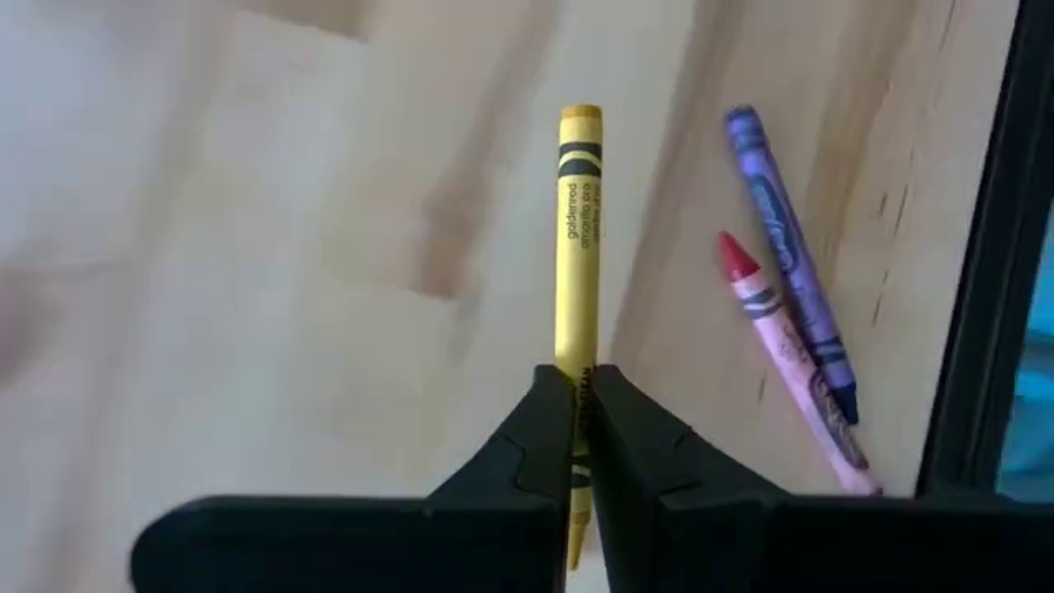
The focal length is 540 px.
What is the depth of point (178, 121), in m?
0.14
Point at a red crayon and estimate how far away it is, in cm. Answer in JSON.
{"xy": [760, 297], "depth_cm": 14.6}
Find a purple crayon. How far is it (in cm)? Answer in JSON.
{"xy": [745, 130], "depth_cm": 14.7}
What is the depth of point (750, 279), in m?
0.15
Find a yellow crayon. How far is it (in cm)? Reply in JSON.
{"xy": [580, 117], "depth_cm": 10.1}
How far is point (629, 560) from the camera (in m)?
0.07
